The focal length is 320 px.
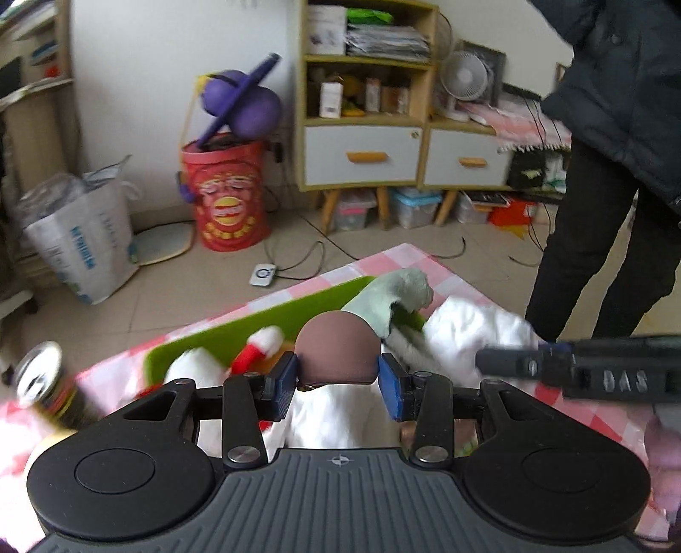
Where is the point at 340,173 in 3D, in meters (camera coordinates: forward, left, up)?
(0.909, -0.003, 0.341)

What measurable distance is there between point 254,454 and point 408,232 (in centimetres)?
113.3

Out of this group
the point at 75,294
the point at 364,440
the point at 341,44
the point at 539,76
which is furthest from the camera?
the point at 539,76

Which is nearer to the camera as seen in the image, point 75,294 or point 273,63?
point 273,63

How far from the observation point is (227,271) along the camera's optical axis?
0.934 m

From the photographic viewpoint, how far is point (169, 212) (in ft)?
3.556

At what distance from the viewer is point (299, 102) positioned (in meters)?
0.745

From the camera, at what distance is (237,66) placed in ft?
2.694

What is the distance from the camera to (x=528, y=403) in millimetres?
75

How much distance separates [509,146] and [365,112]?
541mm

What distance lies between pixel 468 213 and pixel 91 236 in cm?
132.7

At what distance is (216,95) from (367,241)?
67.8 centimetres

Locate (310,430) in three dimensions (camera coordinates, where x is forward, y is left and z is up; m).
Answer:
(0.169, 0.017, -0.082)

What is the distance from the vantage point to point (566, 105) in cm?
28.4

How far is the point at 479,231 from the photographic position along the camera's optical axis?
117.8 centimetres

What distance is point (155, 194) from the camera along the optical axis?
40.45 inches

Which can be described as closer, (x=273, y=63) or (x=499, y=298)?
(x=273, y=63)

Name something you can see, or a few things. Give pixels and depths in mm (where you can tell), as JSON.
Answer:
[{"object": "shiny metal can", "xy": [41, 377]}, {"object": "bright green plastic tray", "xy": [264, 323]}, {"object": "red-and-white plush toy", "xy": [258, 347], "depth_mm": 219}]
